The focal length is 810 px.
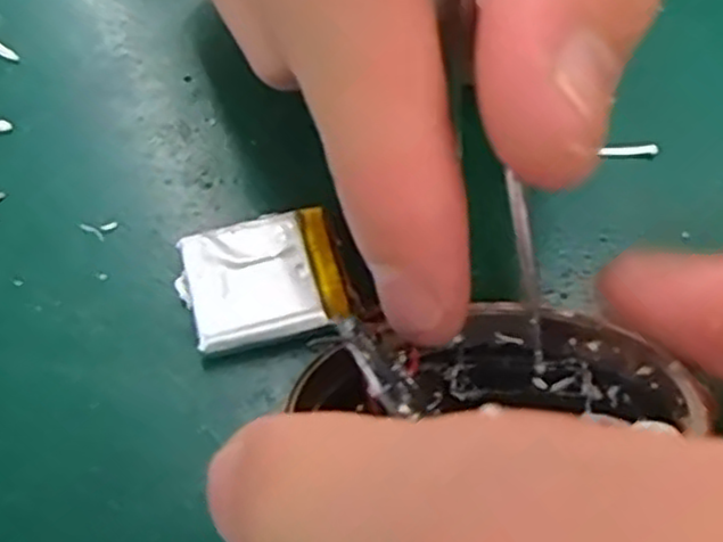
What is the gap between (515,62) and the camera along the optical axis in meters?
0.08

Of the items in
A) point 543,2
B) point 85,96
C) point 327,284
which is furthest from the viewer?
point 85,96

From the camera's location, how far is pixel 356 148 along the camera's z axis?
0.09 metres

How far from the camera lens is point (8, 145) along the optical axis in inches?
5.13

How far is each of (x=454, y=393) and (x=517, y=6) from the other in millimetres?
45

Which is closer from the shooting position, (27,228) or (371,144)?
(371,144)

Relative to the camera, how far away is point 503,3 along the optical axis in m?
0.08

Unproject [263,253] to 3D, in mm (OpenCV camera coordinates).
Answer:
(-14, -2, 114)

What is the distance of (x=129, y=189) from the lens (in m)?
0.13

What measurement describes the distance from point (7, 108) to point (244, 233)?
0.171 feet

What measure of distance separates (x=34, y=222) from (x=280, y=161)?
0.04m

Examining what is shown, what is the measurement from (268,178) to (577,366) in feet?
0.18

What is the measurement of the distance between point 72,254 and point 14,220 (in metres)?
0.01

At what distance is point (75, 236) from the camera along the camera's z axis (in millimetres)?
120

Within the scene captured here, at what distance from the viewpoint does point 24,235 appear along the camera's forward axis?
121 mm

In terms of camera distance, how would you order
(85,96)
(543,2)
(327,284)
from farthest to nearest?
(85,96) > (327,284) > (543,2)

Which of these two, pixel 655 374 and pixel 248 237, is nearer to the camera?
pixel 655 374

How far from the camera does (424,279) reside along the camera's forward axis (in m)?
0.09

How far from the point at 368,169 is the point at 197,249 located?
0.116 ft

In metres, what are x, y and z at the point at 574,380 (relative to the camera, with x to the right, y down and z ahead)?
(0.026, 0.014, 0.101)

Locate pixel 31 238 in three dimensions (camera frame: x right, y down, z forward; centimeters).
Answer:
(-5.0, -0.5, 12.0)

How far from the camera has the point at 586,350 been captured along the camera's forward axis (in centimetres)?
10.1

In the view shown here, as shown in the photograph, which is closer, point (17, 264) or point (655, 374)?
point (655, 374)
